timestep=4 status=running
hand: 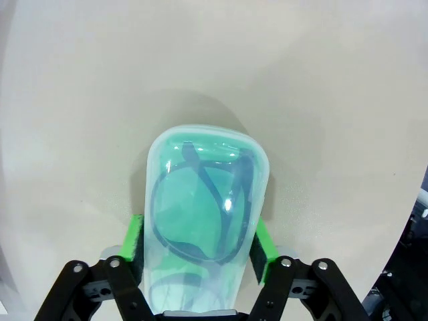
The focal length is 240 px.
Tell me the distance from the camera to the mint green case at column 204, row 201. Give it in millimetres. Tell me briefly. Maybe 113 mm.
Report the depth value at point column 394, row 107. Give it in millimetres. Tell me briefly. 130 mm from the camera.
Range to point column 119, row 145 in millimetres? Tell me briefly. The camera is 136 mm from point column 119, row 145.
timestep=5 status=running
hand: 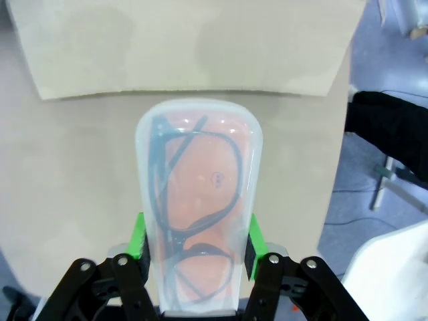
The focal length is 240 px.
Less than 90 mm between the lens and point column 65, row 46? No
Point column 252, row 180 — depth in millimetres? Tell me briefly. Somewhere near 117 mm.
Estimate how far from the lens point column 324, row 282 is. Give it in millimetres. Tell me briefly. Somewhere near 84 mm.
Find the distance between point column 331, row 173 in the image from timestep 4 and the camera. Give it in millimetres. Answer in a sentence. Point column 331, row 173 in the image from timestep 4 sits about 143 mm away.
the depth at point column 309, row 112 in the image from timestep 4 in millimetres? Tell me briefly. Approximately 132 mm.
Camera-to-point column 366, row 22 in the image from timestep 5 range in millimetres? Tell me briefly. Somewhere near 1132 mm.
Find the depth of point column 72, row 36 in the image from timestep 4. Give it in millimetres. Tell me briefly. It's about 115 mm away.
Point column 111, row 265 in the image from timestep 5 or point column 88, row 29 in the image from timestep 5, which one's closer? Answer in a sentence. Point column 111, row 265 in the image from timestep 5 is nearer the lens.
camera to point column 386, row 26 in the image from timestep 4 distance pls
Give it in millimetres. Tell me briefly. Somewhere near 114 mm.
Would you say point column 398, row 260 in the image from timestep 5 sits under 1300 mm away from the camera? Yes
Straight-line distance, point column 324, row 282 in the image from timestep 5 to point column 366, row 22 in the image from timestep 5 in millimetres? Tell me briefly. Just about 1698 mm.
